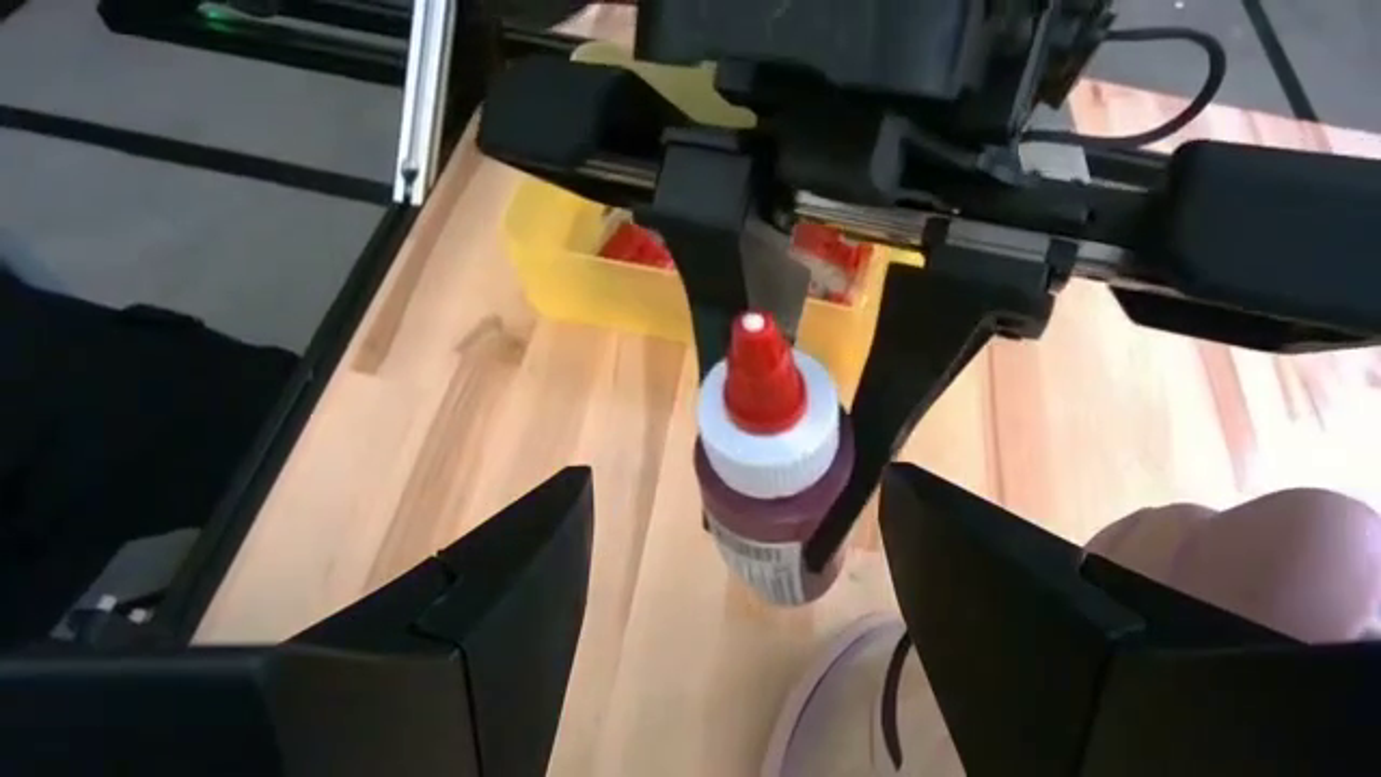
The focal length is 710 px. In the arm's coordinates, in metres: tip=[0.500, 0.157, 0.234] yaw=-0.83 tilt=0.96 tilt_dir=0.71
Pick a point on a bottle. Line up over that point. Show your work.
Bottle: at (769, 467)
Spot straight below the gripper: (690, 734)
Error right in the image ~ 0.005 m
Error up in the image ~ 0.013 m
Image right, in the arm's axes = (cos(yaw), sin(yaw)) = (cos(-0.83), sin(-0.83)) = (0.675, -0.738)
Image up, in the arm's axes = (-sin(yaw), cos(yaw)) = (0.738, 0.675)
Move = error right * image right + error up * image up = 0.005 * (0.675, -0.738) + 0.013 * (0.738, 0.675) = (0.013, 0.005) m
New position = tip + move = (0.500, 0.157) + (0.013, 0.005) = (0.513, 0.162) m
Length of the move = sqrt(0.013**2 + 0.005**2) = 0.014 m
Lined up before the move (within 0.02 m)? 0.014 < 0.02, so yes
